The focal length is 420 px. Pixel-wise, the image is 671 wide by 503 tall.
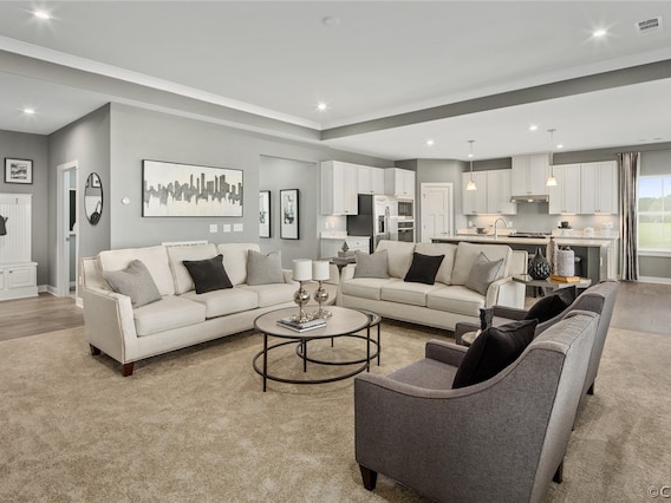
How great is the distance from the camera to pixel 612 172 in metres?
7.97

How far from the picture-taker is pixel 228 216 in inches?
239

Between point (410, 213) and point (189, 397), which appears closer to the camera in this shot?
point (189, 397)

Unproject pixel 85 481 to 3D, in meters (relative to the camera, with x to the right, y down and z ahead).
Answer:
(-1.19, 1.10, 2.02)

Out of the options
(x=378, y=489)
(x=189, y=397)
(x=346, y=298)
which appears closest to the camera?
(x=378, y=489)

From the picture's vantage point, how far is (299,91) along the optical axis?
509cm

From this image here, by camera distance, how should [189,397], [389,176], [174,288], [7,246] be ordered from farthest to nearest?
[389,176] → [7,246] → [174,288] → [189,397]

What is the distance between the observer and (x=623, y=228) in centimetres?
787

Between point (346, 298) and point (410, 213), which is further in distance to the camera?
point (410, 213)

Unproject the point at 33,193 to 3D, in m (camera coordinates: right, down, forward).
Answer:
(-4.79, -0.93, 6.74)

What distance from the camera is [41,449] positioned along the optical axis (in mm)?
2306

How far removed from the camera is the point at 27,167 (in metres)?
6.66

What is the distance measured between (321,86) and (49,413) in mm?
4068

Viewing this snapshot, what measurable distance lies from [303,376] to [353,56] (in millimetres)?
2965

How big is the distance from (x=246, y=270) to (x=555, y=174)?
23.0 ft

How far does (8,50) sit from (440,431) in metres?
4.70

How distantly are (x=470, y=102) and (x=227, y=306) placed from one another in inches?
151

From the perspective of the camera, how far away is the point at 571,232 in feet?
27.8

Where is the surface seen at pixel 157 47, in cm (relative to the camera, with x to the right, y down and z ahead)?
(-162, -186, 385)

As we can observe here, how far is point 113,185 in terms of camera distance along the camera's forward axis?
4.91m

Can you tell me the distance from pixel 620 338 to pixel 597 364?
178cm

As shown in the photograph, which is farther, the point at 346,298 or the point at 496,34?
the point at 346,298

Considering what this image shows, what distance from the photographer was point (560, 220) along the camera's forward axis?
28.8ft
